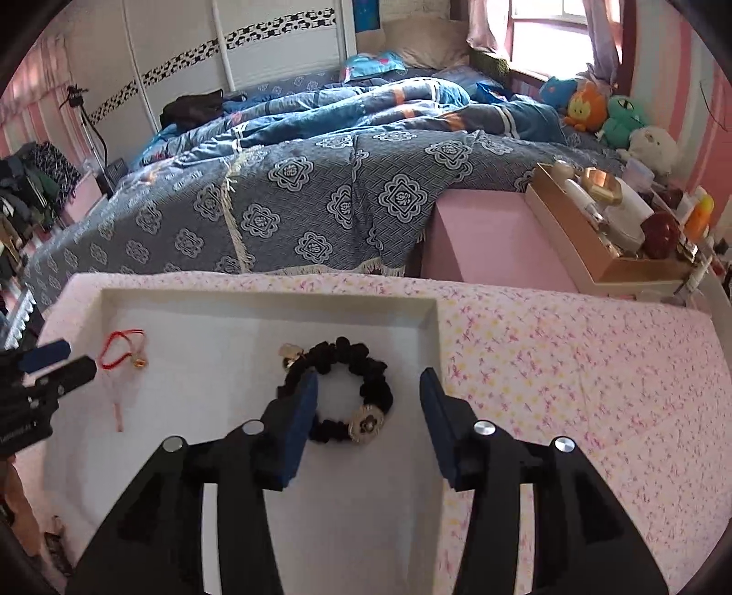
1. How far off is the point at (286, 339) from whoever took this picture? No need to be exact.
8 inches
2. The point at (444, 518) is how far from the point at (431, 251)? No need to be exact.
17 inches
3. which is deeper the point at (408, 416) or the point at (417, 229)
the point at (417, 229)
